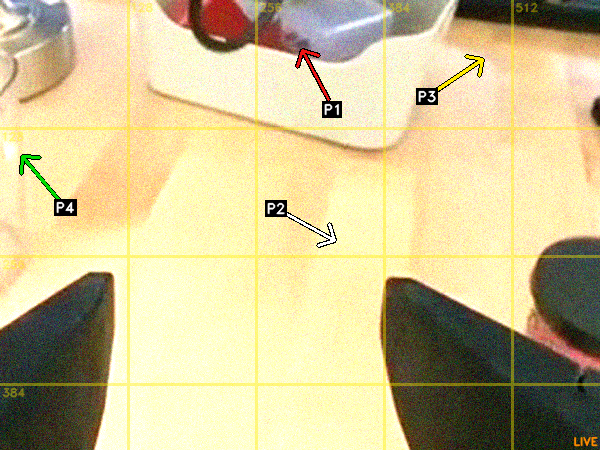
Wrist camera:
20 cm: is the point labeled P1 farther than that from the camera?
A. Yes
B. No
A. Yes
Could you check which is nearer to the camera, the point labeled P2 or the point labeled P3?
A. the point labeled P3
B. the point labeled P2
B. the point labeled P2
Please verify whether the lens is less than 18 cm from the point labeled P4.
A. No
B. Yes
A. No
